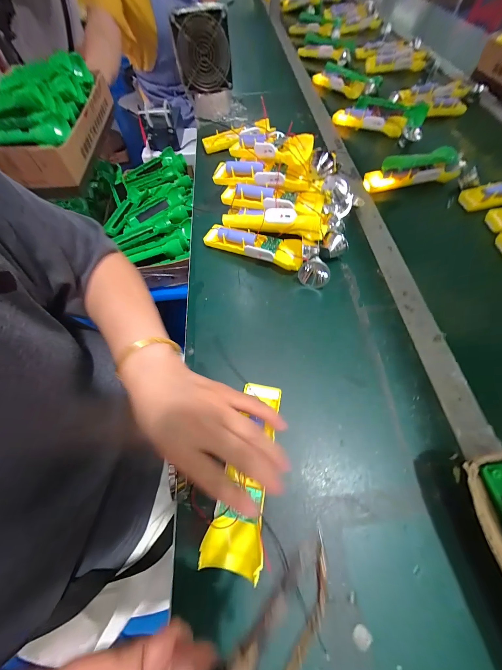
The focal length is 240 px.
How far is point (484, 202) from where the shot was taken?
16.90 inches

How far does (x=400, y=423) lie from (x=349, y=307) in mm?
158

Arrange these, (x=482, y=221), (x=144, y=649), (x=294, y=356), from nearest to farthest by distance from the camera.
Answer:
(x=144, y=649)
(x=294, y=356)
(x=482, y=221)

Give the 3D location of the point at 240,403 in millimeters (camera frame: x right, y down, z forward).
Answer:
(-9, 59, 206)

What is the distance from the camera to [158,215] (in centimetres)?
61.0

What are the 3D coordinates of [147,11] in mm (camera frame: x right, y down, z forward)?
(-344, -1076, 793)

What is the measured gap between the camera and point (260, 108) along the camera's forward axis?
65.3 cm

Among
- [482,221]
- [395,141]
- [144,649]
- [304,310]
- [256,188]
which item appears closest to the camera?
[144,649]

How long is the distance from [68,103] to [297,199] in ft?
1.712

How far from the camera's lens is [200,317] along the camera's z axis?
0.343 m

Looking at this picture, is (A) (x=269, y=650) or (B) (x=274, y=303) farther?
(B) (x=274, y=303)

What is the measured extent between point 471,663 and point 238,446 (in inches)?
9.72

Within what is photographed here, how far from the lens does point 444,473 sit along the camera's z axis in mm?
243

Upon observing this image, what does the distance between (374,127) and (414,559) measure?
31.41 inches

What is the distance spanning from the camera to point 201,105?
60.7cm

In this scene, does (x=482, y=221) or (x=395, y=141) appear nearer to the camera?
(x=482, y=221)

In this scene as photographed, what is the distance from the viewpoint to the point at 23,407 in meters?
0.161

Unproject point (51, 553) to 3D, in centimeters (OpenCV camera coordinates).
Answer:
(-15.1, 16.5, 18.0)

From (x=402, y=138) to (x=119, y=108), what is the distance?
5.233 feet

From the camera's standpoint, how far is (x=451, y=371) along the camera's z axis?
29.1cm

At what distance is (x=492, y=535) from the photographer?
181 millimetres

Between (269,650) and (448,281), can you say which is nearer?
(269,650)

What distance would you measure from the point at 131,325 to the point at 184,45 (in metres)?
0.695
